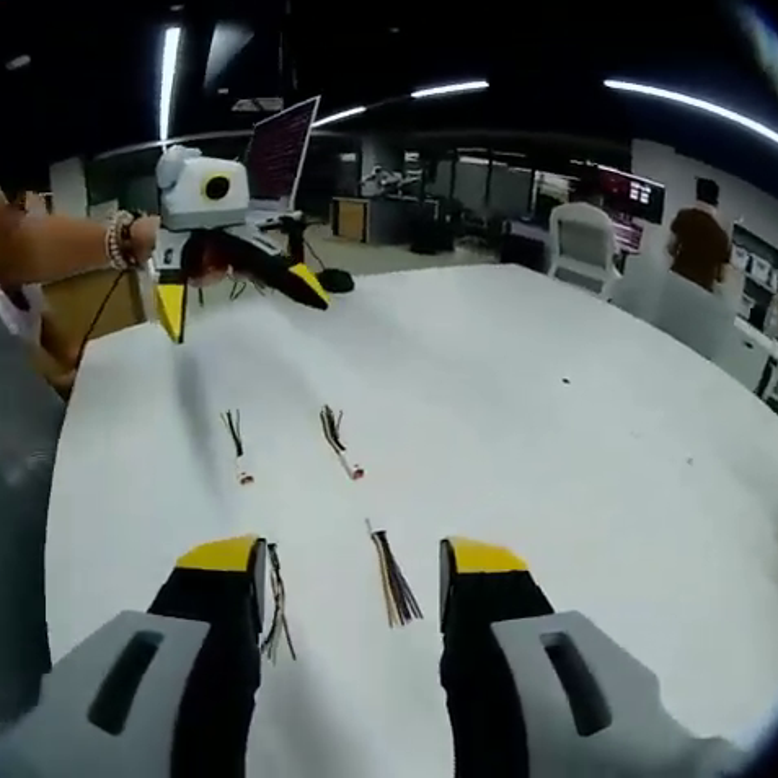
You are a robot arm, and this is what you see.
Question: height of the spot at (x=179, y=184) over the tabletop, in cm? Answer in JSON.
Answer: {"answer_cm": 22.3}

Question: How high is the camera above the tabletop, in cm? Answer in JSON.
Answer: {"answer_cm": 20.7}

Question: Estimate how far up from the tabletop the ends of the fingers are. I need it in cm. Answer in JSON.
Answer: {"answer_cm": 9.0}

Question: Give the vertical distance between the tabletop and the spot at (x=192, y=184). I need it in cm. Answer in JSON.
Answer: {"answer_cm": 22.1}

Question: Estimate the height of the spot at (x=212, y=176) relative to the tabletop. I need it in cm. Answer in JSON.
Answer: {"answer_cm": 22.6}

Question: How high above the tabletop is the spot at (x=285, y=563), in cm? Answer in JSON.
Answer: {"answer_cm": 0.0}

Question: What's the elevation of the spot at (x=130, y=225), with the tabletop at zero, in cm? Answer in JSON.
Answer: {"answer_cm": 19.4}

